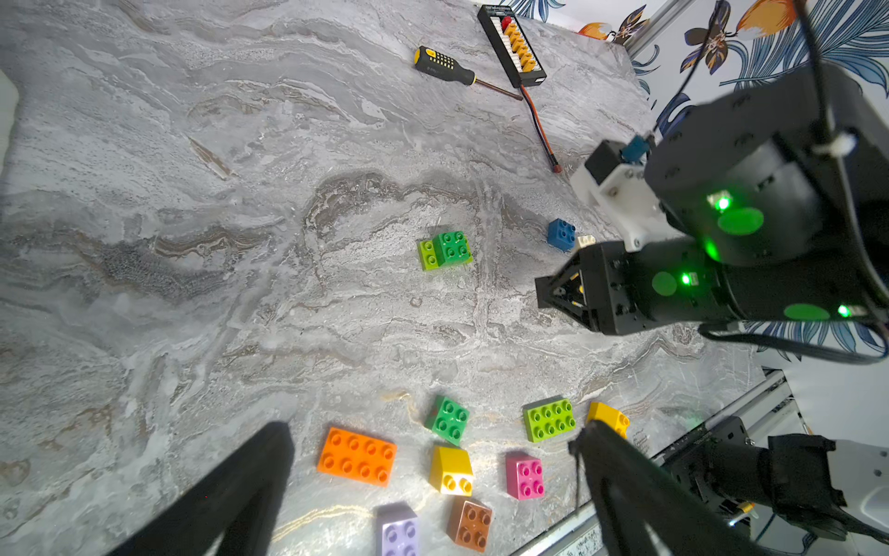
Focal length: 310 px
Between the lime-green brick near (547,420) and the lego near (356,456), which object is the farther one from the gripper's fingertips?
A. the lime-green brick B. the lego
A
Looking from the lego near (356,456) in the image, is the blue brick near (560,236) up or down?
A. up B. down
A
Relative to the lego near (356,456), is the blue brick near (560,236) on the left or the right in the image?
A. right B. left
A
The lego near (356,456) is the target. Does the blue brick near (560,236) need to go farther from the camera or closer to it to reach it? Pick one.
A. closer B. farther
A
